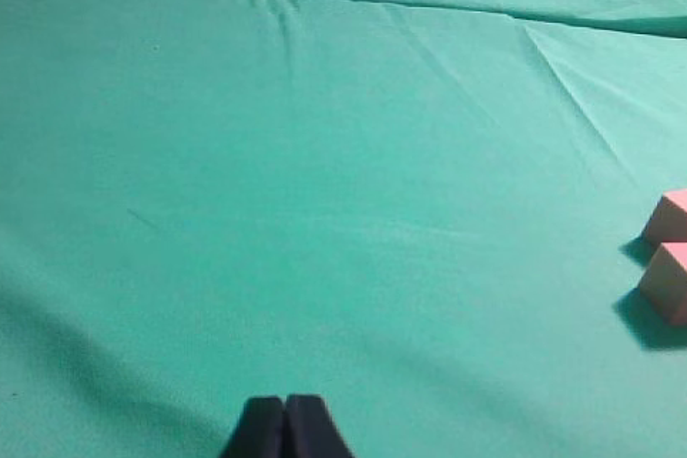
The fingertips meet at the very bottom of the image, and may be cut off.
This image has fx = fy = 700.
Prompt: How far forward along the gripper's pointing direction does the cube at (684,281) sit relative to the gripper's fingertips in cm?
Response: 20.8 cm.

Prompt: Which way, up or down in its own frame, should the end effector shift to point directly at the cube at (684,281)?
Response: Down.

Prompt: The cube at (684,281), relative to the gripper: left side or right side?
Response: Right.

